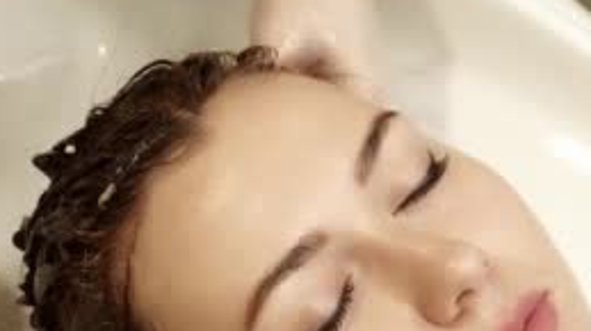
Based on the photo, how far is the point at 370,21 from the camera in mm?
890

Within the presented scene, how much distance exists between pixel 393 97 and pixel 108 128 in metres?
0.21

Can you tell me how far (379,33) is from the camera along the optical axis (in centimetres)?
93

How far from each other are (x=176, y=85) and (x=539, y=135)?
0.24 meters

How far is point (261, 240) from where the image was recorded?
69 cm

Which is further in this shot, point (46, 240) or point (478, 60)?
point (478, 60)

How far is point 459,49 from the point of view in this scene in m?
0.92

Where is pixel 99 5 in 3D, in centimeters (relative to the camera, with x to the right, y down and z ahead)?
(-12, -10, 102)

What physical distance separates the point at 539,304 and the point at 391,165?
0.09 m

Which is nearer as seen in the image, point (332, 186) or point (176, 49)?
point (332, 186)

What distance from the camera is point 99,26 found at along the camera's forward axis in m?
1.01

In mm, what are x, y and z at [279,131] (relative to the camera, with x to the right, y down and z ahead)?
(-7, -15, 719)

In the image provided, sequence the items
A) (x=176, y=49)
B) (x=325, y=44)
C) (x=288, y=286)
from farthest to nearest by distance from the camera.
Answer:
(x=176, y=49)
(x=325, y=44)
(x=288, y=286)

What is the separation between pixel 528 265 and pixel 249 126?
0.14 meters

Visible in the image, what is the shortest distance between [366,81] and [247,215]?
0.59 feet

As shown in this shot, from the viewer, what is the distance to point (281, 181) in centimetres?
70

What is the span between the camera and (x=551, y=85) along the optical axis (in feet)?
2.97

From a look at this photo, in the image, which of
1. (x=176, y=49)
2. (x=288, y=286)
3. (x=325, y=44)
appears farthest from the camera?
(x=176, y=49)

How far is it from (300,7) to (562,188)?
0.58 feet

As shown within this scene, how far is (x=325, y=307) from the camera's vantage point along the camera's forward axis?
2.26 ft

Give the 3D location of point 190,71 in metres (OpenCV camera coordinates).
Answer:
(-0.05, -0.04, 0.77)

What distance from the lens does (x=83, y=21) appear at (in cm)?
101

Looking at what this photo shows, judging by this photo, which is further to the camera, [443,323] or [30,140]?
[30,140]
